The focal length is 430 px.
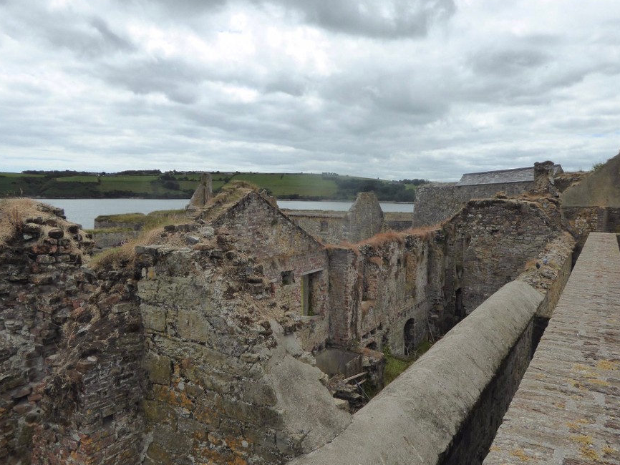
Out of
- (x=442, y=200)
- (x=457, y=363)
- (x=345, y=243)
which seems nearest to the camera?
(x=457, y=363)

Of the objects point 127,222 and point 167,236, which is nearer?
point 167,236

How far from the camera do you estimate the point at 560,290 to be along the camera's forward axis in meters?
9.89

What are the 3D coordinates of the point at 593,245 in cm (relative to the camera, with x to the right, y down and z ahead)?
(778, 35, 1152)

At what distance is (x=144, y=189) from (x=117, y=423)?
63147mm

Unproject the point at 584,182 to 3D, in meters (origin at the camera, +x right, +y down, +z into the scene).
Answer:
(11.46, -2.07, 17.60)

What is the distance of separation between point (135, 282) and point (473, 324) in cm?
395

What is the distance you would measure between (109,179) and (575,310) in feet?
232

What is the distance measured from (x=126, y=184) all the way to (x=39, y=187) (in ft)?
52.1

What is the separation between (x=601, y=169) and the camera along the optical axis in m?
17.3

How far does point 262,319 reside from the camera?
12.8ft

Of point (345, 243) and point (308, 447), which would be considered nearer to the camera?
point (308, 447)

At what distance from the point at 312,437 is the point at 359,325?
12.2 meters

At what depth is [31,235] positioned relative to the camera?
5571 millimetres

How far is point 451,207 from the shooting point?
118ft

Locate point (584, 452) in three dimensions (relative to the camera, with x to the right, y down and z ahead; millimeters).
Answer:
(1465, 1175, 2221)

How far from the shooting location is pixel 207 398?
398 cm

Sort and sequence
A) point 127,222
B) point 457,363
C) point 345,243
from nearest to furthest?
point 457,363 < point 345,243 < point 127,222

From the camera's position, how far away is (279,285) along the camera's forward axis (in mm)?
13596

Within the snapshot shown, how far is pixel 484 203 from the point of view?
14.5 m

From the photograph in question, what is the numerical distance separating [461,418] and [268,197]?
10.9 m

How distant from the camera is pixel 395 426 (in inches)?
122
